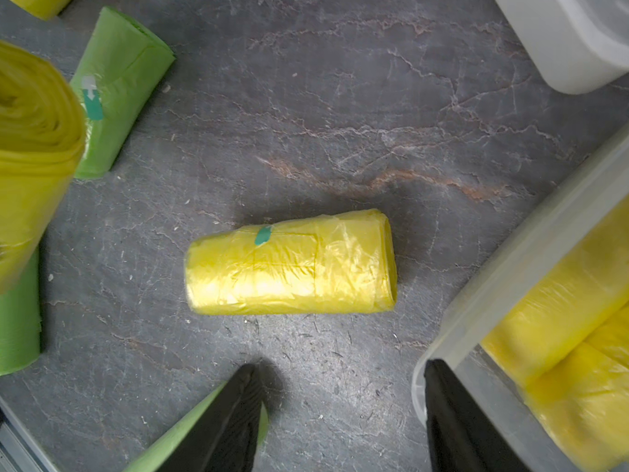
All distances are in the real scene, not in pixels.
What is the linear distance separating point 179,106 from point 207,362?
207mm

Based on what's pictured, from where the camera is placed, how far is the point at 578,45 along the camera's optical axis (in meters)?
0.12

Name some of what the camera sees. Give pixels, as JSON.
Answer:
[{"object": "storage box", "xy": [575, 217]}]

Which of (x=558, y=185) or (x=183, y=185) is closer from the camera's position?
(x=558, y=185)

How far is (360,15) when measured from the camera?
212mm

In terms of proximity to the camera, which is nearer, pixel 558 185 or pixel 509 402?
pixel 558 185

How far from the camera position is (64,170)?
5.03 inches

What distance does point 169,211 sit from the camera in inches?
11.24

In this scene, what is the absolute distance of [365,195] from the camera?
0.22 meters

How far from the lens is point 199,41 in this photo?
26.1 cm

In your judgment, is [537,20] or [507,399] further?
[507,399]

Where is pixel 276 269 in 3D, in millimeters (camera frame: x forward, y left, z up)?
(196, 23, -18)

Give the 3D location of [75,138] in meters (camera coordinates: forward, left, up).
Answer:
(0.130, 0.095, 0.037)

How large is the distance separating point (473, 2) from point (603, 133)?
11.1 cm

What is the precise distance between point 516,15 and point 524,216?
11.0 cm

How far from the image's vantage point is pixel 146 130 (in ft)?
0.94

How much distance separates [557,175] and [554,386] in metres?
0.11

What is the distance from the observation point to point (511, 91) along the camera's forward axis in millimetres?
183
